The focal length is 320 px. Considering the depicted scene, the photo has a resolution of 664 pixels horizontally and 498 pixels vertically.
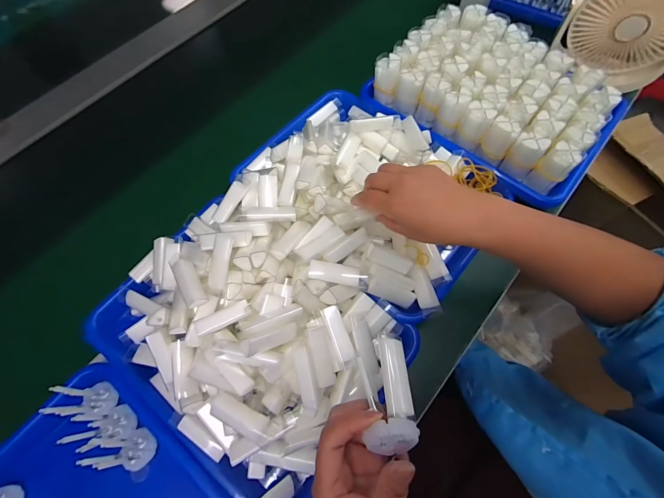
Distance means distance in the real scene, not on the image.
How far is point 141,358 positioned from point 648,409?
0.475 m

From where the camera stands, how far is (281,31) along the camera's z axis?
100.0 cm

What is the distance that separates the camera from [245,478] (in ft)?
1.041

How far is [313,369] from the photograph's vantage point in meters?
0.304

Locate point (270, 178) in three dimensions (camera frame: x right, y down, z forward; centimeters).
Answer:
(-7.5, -8.7, 39.3)

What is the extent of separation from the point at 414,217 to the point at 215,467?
0.316 m

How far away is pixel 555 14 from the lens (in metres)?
0.551

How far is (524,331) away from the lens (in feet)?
2.794

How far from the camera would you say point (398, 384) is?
243mm

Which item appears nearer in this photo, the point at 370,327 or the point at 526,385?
the point at 370,327

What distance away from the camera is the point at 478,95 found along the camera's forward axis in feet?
1.377

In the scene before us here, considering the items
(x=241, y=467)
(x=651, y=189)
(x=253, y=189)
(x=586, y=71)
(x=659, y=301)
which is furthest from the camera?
(x=651, y=189)

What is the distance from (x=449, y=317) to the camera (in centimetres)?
41.6

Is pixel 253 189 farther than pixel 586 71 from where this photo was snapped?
No

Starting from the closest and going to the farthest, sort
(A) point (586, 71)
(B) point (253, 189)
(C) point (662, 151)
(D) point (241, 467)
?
1. (D) point (241, 467)
2. (B) point (253, 189)
3. (A) point (586, 71)
4. (C) point (662, 151)

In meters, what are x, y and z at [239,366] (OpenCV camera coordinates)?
(-0.088, 0.112, 0.306)

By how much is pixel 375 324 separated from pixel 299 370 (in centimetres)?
9.0

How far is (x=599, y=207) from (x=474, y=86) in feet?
1.009

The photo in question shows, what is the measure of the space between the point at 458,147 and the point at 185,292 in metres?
0.393

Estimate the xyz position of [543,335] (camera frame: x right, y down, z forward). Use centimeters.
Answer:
(51.6, 21.0, 78.1)

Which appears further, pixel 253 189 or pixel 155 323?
pixel 253 189

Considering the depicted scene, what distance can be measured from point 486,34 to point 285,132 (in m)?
0.327

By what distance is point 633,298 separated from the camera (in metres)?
0.278
